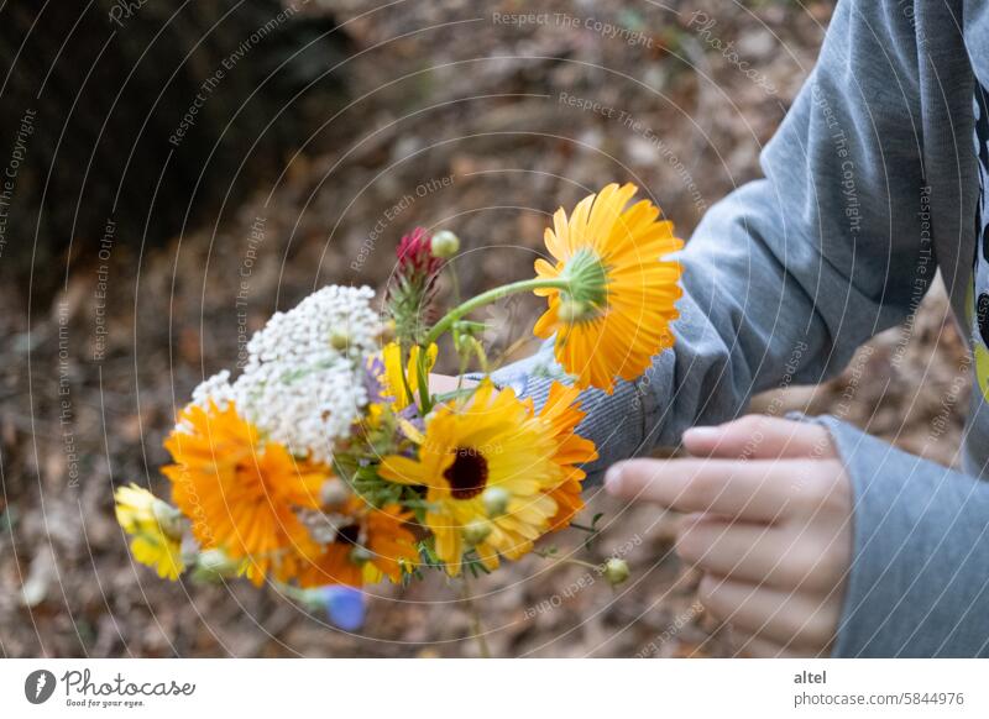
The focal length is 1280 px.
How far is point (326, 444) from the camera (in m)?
0.361
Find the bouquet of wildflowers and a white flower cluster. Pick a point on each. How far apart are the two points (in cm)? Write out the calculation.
Bouquet of wildflowers: at (398, 441), depth ≈ 37.9 cm
White flower cluster: at (304, 372), depth ≈ 36.6 cm
Difference across the image ≈ 3.3 cm
Depth difference = 37.9 - 36.6 = 1.3 cm
Total distance = √(difference across the image² + depth difference²) = √(3.3² + 1.3²) = 3.5 cm
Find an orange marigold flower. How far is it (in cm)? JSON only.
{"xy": [610, 288], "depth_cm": 39.9}
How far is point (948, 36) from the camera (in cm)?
49.0
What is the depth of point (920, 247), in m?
0.564
